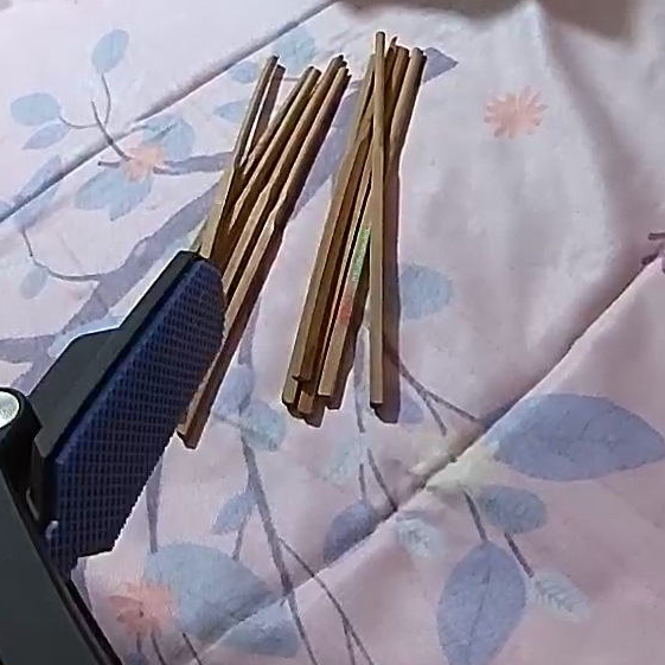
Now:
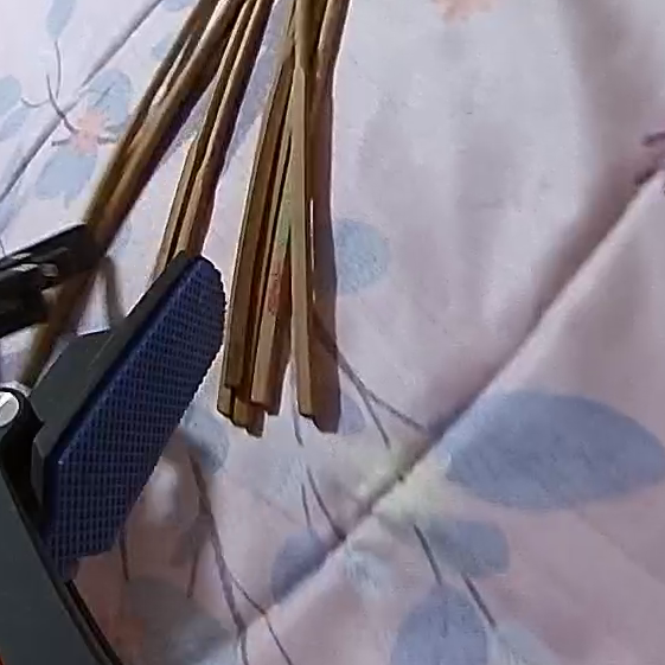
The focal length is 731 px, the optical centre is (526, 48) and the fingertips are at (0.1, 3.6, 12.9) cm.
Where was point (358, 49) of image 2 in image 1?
[422, 143]
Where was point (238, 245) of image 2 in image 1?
[313, 273]
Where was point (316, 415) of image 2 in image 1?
[382, 406]
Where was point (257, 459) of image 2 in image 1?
[316, 443]
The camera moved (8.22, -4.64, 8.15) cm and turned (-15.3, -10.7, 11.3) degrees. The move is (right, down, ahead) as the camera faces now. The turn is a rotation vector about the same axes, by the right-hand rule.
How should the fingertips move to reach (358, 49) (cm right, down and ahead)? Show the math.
Same point in image 1: (422, 143)
Lens distortion: small
With the camera's turn undone = (422, 143) rotated by (15.3, 10.7, -11.3) degrees = (560, -48)
Disparity in x = 560 - 358 = 202 px
Pixels from centre = 560 - 526 = 34 px
Depth = (focal length * move right - pixels from centre * move ahead) / disparity = (731 * 8.22 - 34 * 8.15) / 202 = (6008.82 - 277.1) / 202 = 5731.72 / 202 = 28.4 cm
Right of the camera = (x - centre x) * depth / focal length = (358 - 526) * 28.4 / 731 = -6.5 cm
Down from the camera = (y - centre y) * depth / focal length = (49 - 48) * 28.4 / 731 = 0.0 cm
From the fingertips = (right, down, depth) - fingertips = (-6.5, 0.0, 28.4) - (0.1, 3.6, 12.9) = (-6.6, -3.6, 15.5) cm
If I closed now, would that point be between the fingertips? no
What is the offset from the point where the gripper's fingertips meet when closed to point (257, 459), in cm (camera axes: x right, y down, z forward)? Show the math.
Same point in image 1: (316, 443)
Lens distortion: too large to triangulate
Depth ≈ 20.1 cm
Right of the camera ≈ -8.8 cm
Down from the camera ≈ 13.5 cm
From the fingertips = (right, down, depth) - fingertips = (-8.8, 13.5, 20.1) - (0.1, 3.6, 12.9) = (-8.9, 9.9, 7.2) cm
If I closed now, would that point be between the fingertips? no
